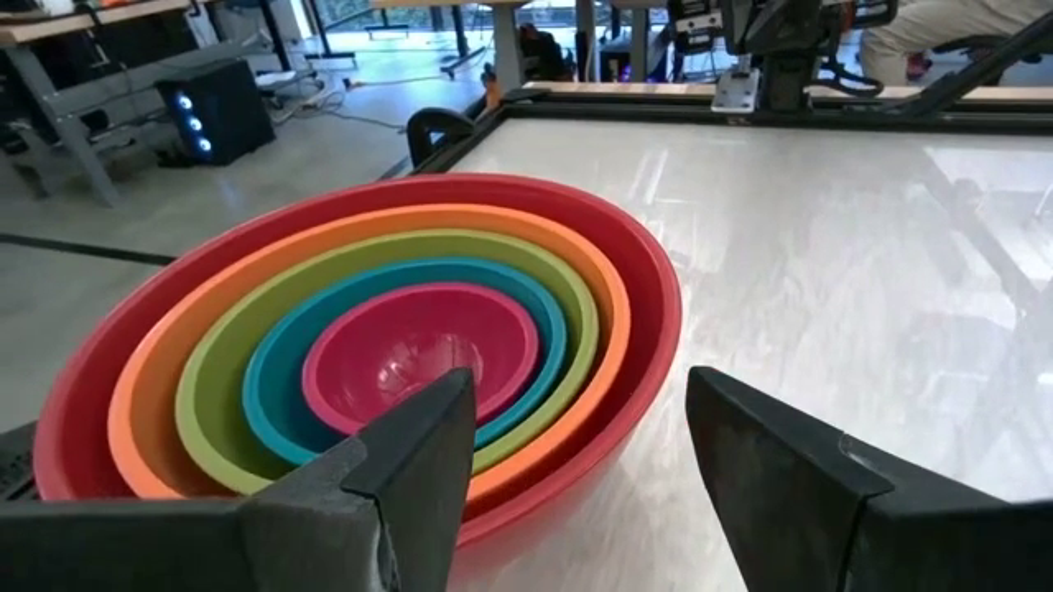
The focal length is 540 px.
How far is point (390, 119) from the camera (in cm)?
348.9
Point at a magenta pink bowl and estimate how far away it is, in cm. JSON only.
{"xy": [425, 329], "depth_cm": 29.4}
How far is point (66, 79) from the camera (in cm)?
257.9
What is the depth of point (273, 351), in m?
0.26
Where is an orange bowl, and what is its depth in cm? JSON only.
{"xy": [158, 469], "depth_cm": 18.8}
